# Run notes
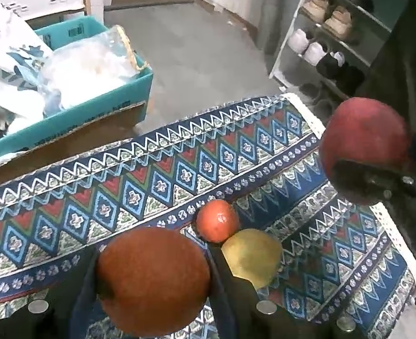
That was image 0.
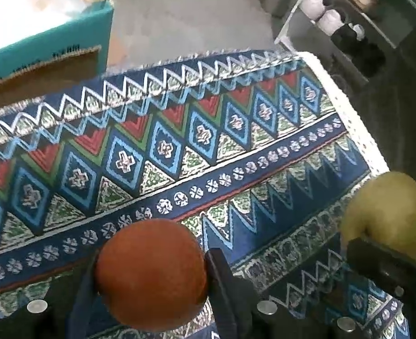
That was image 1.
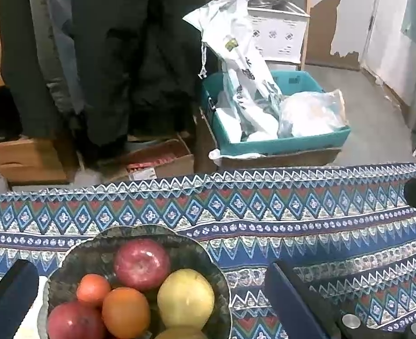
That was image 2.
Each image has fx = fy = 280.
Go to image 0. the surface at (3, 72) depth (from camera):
34 centimeters
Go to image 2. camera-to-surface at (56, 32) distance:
44 centimeters
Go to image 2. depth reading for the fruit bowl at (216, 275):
32 centimeters
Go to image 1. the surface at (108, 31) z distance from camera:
32 centimeters
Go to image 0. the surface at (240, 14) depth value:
154 centimeters
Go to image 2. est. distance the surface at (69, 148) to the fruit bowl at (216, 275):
73 centimeters
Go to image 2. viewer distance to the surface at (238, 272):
36 centimeters
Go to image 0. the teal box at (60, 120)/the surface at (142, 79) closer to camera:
The teal box at (60, 120)
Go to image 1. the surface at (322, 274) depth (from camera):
22 centimeters
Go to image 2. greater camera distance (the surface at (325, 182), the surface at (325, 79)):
The surface at (325, 79)
